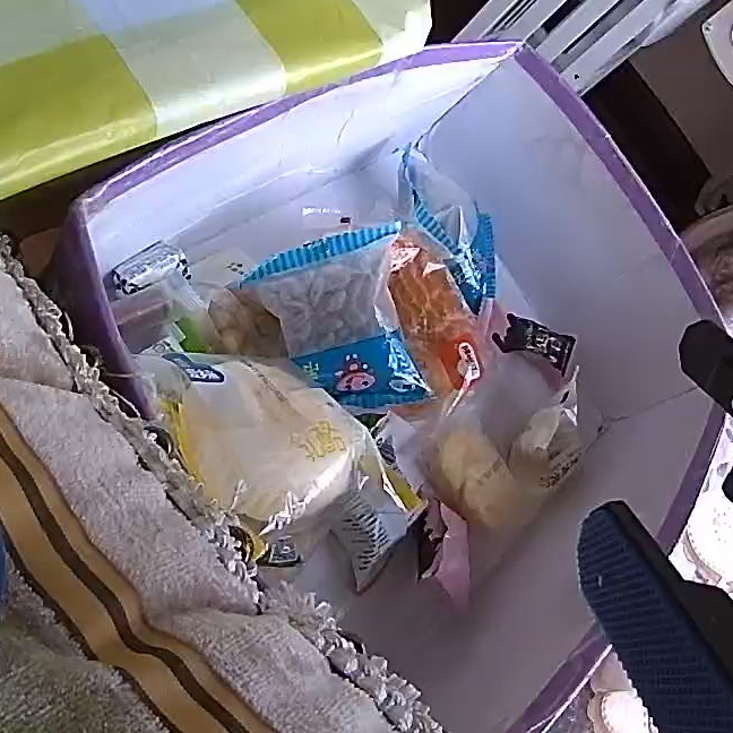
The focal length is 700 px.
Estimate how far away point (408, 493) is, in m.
0.322
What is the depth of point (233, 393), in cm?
23.3
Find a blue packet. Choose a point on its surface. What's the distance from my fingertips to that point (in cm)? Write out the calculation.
Where the fingertips would meet: at (288, 500), depth ≈ 13.1 cm
Blue packet: at (434, 206), depth ≈ 38.5 cm
Ahead = object depth − fingertip depth = 38.5 − 13.1 = 25.4 cm
Right of the fingertips ≈ 8.2 cm
Down from the fingertips ≈ -9.8 cm
Total distance = √(ahead² + right² + down²) = √(25.4² + 8.2² + (-9.8)²) = 28.4 cm
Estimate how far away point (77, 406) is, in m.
0.150
